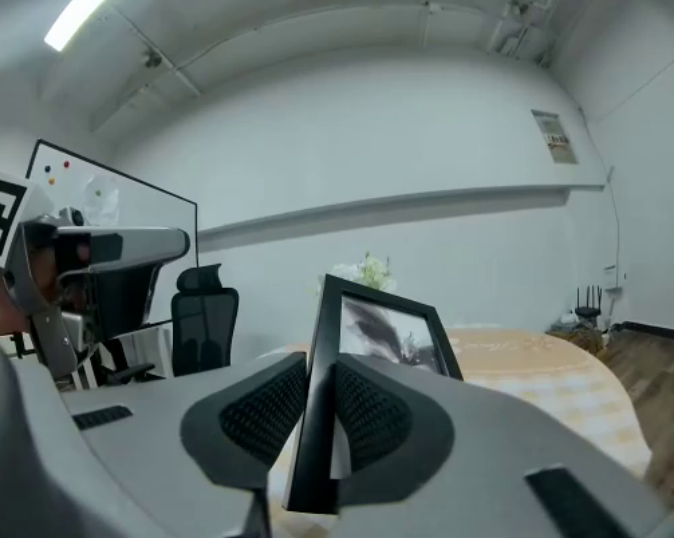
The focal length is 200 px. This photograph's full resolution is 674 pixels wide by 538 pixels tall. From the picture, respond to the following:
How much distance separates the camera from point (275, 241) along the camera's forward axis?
147.7cm

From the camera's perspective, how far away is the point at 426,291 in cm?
134.7

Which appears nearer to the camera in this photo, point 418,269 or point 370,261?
point 370,261

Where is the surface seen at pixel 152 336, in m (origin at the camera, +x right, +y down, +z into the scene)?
(-1.752, 0.680, 1.461)

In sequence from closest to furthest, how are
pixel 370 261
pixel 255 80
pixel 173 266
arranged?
pixel 370 261 < pixel 173 266 < pixel 255 80

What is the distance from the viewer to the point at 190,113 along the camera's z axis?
4.776 feet

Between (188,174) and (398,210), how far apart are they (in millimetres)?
1821

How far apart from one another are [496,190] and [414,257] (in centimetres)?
82.3

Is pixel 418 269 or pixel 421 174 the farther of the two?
pixel 418 269

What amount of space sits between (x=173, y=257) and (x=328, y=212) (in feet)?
4.457

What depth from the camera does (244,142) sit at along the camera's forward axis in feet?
4.472

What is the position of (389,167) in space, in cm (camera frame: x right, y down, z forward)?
(35.3, -66.7, 123.0)

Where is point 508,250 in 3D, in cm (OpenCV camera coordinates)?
(128.6, -11.8, 126.6)

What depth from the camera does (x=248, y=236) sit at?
1.501 meters

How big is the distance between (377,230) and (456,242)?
0.575 m

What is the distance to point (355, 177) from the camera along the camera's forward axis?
4.123 ft

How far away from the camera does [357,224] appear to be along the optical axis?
140.2 cm

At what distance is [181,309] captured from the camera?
1.020 meters

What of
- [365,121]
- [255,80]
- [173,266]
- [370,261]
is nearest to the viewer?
[370,261]

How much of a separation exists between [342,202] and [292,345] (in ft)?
2.995

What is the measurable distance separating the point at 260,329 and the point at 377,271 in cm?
138.8

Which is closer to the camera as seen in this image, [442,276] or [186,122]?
[442,276]

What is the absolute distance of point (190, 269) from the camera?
1.046 meters
